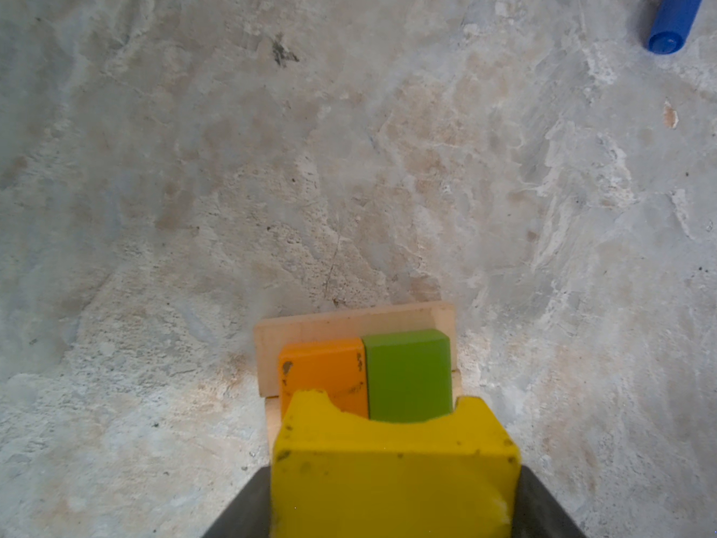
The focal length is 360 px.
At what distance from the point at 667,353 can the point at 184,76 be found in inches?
9.49

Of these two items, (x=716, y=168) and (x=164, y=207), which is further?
(x=716, y=168)

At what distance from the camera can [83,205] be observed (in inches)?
5.41

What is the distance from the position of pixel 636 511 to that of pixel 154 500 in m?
0.221

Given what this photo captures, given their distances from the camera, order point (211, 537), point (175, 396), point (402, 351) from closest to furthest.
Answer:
1. point (211, 537)
2. point (402, 351)
3. point (175, 396)

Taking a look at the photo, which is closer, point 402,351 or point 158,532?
point 402,351

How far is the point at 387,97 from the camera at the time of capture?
146 millimetres

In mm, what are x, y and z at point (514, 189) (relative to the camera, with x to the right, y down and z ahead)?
(69, -32, 153)

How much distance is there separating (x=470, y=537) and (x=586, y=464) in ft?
0.398

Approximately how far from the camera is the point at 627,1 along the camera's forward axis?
0.154 meters

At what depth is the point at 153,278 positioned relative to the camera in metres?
0.141

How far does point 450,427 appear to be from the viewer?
9.1 centimetres

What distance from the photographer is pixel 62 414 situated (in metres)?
0.140

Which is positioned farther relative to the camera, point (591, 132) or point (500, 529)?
point (591, 132)

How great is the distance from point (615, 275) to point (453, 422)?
12.2cm

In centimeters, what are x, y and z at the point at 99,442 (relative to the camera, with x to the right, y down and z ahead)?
(-9.5, 6.0, 14.1)

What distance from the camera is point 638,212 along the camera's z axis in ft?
0.524

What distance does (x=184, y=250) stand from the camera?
141 millimetres

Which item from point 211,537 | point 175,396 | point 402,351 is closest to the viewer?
point 211,537

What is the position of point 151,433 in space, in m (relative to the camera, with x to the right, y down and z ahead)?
(-0.078, 0.059, 0.143)

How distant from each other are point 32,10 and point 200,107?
5.8 centimetres

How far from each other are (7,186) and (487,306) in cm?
18.2

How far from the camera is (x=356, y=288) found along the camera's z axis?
5.84 inches
